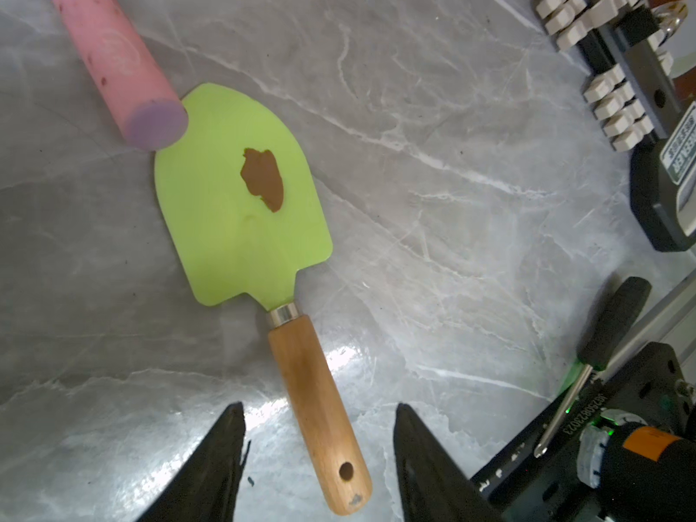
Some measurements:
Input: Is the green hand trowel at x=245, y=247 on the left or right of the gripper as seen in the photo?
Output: Left.
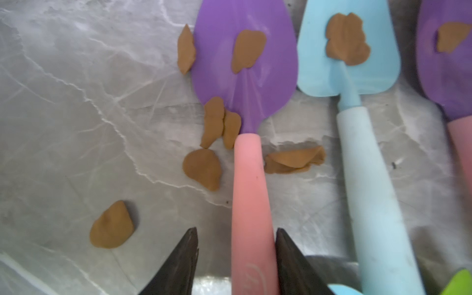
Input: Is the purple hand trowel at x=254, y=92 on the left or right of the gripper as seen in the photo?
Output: Right.
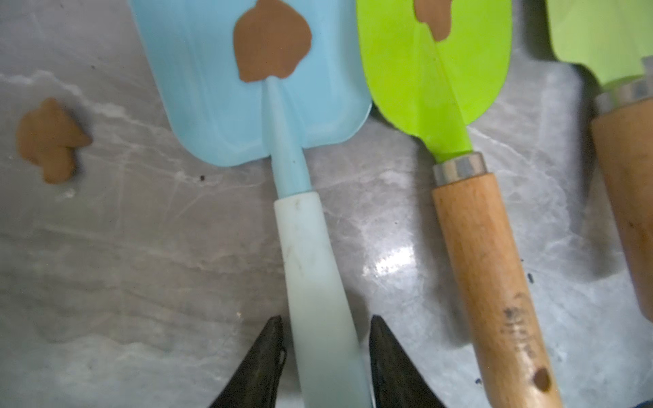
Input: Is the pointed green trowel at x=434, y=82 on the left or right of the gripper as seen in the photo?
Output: Right.
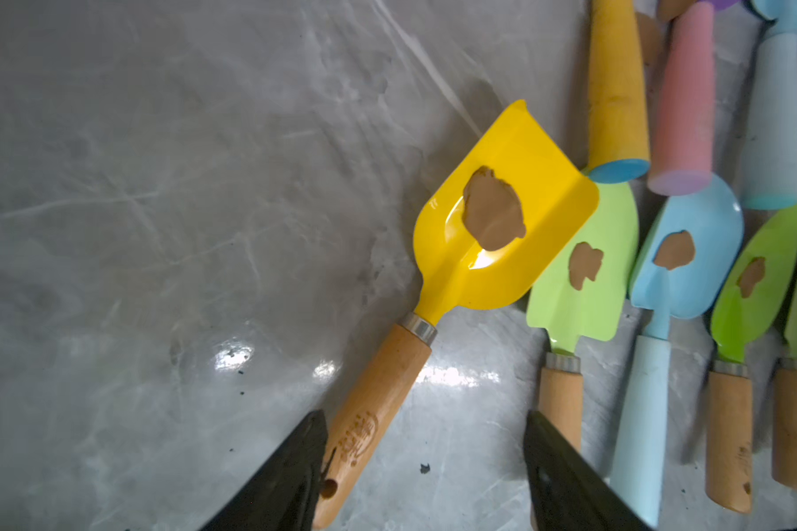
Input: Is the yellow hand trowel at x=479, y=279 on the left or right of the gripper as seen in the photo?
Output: Right.
